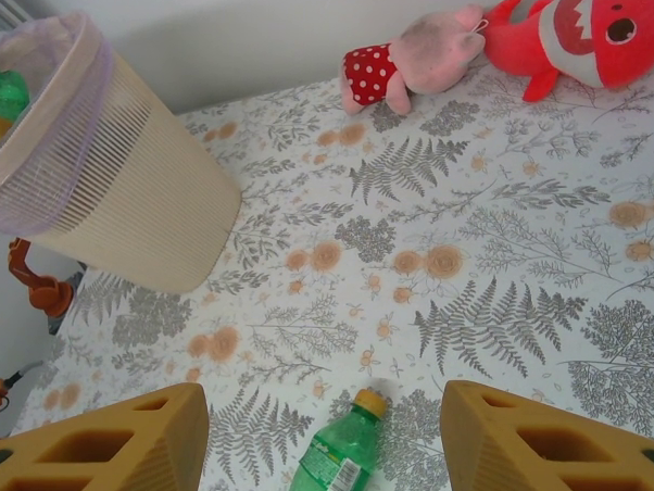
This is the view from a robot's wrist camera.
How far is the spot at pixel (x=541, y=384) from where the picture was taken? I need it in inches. 14.6
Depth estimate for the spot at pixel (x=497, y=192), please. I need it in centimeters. 47.4
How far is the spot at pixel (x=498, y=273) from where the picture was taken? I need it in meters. 0.433
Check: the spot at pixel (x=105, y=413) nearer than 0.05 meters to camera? no
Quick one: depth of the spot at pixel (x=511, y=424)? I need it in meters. 0.072
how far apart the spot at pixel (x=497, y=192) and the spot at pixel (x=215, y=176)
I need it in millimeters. 373
